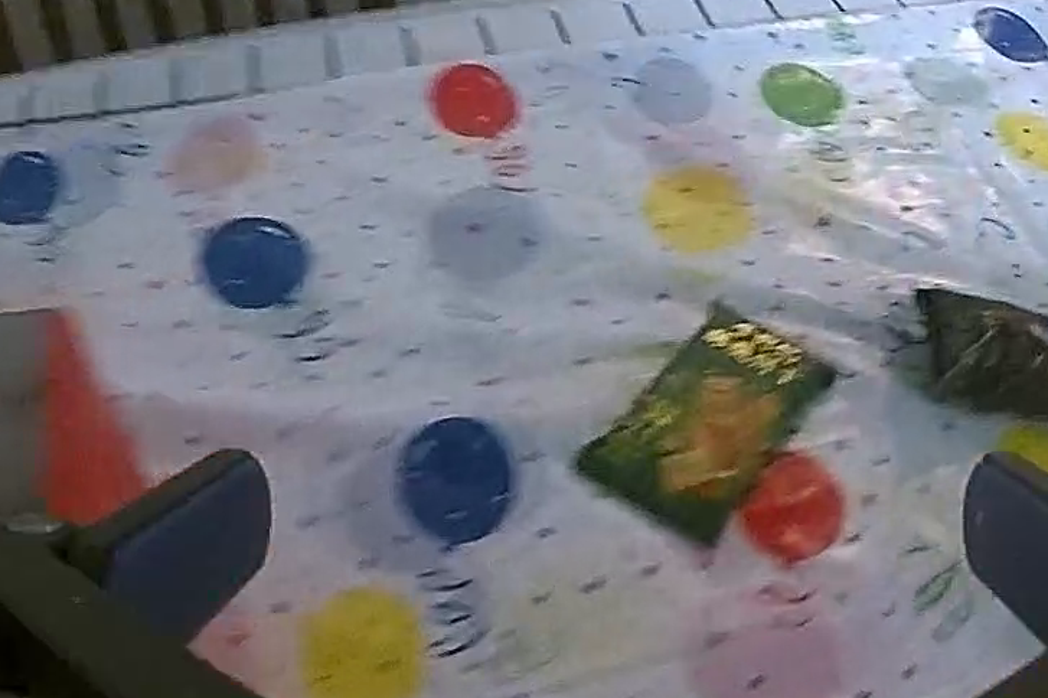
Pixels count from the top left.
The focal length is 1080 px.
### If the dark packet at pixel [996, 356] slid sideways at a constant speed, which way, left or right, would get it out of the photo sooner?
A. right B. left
A.

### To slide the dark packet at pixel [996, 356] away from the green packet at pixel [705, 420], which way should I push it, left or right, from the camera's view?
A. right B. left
A.

